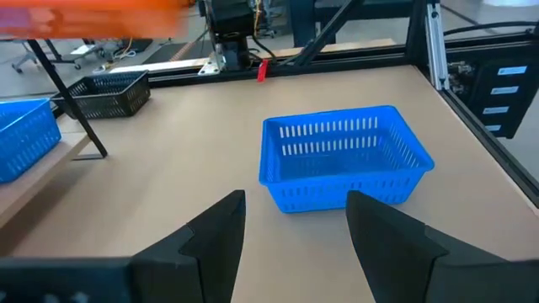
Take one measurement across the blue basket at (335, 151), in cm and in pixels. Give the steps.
True size ≈ 16.3 cm
Opposite edges: (261, 166), (426, 151)
Size in the image = √((426 - 261)² + (166 - 151)²) = 166 px
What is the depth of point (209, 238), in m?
0.066
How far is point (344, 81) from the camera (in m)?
0.562
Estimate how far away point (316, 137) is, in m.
0.375
